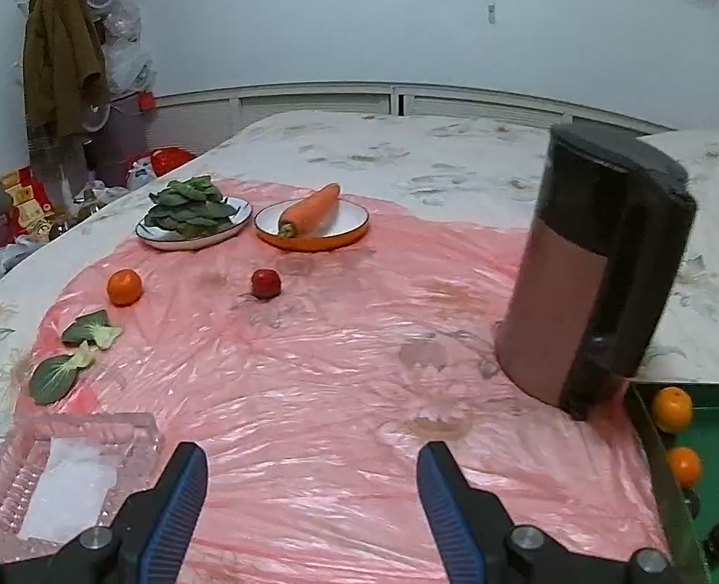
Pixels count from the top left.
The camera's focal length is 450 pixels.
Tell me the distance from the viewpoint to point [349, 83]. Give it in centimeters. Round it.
198 cm.
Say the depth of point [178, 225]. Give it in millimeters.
608 mm.
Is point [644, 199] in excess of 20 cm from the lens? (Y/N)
Y.
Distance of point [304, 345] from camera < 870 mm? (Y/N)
Y.
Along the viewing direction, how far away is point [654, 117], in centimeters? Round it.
172 cm.
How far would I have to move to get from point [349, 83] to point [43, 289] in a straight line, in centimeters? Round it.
180 cm.
